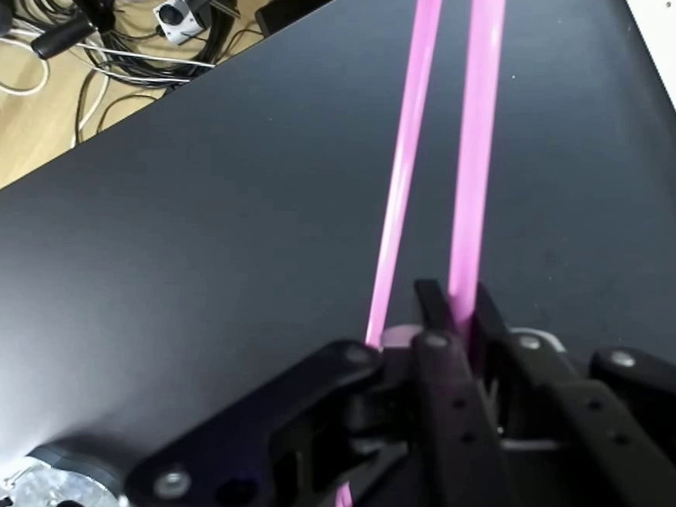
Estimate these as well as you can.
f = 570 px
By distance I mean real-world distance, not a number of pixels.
(1) Distance between the spot at pixel (136, 408) and the spot at pixel (19, 497) please
Solution: 0.162 meters
(2) Looking at this photo, is the spot at pixel (136, 408) farther from the camera than the spot at pixel (582, 155)?
Solution: Yes
(3) From where the camera sits, does the spot at pixel (664, 151) lie nearer than the spot at pixel (157, 304)?
Solution: Yes
(4) depth of the spot at pixel (19, 497)
Solution: 0.609 meters
